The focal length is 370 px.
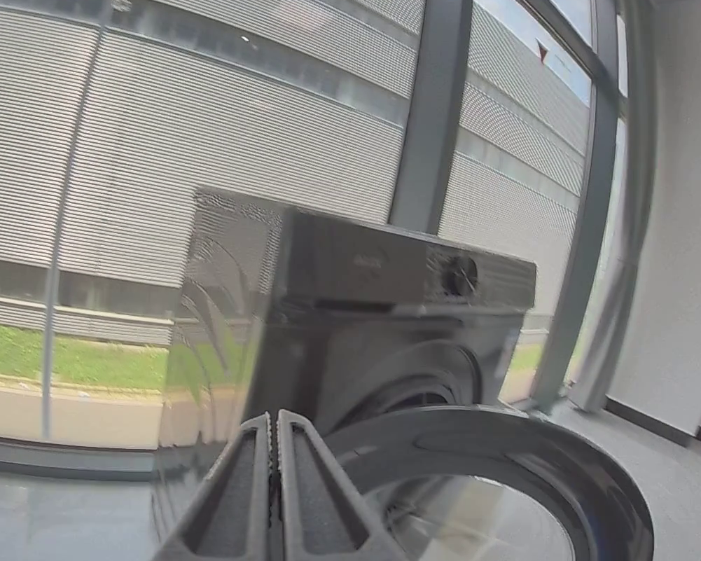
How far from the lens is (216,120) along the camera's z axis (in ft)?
2.651

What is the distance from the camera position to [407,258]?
18.76 inches

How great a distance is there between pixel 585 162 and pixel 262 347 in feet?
7.640

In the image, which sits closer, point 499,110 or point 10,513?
point 10,513

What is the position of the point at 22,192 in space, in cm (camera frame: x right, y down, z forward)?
(-73.4, -18.0, 59.7)

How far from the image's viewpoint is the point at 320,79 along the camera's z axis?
3.099 feet

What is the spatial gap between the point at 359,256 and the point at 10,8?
94.5cm

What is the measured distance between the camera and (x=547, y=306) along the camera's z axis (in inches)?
81.55

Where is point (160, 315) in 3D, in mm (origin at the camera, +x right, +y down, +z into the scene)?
(-484, 104, 868)

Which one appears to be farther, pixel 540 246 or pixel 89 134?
pixel 540 246

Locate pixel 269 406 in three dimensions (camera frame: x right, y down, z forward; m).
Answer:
(-0.090, 0.149, 0.416)

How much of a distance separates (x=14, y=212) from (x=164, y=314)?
1.499ft

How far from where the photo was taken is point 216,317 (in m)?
0.460

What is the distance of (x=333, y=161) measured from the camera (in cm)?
103.1

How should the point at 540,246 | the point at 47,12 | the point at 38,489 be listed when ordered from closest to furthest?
1. the point at 47,12
2. the point at 38,489
3. the point at 540,246

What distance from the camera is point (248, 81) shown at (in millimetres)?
828

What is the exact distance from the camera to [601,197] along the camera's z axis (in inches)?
81.18

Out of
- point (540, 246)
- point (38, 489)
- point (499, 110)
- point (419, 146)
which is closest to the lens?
point (38, 489)

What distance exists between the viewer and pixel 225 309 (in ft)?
1.449

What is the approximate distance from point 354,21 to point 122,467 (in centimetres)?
148.8

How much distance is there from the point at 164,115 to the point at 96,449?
37.36 inches

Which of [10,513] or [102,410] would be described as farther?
[102,410]

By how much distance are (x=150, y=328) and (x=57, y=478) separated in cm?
51.6
